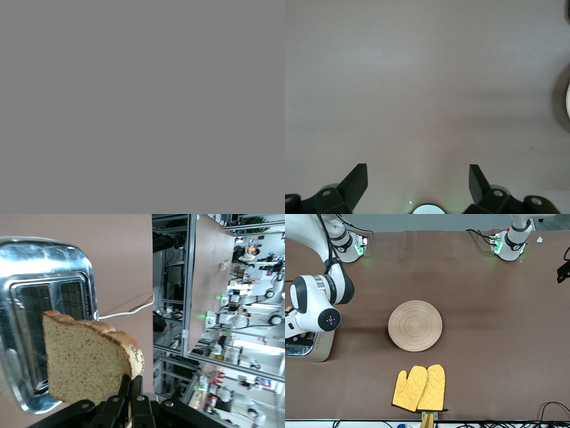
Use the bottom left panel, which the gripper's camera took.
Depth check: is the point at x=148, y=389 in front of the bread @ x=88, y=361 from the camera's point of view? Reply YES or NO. NO
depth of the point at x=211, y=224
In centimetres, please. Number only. 155.4
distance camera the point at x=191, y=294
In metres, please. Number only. 1.397
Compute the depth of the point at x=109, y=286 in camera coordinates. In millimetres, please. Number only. 582
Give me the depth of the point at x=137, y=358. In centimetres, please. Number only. 15.7
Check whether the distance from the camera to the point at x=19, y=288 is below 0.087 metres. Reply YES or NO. NO
